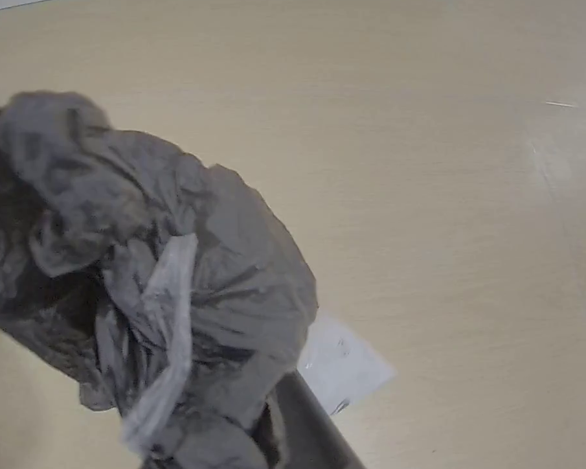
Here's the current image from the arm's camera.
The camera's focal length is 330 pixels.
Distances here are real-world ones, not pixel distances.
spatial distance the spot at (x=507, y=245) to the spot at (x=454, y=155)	12.4 cm
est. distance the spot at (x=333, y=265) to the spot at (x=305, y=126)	16.4 cm
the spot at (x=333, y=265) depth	33.0 cm
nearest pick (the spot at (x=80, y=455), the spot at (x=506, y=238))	the spot at (x=80, y=455)
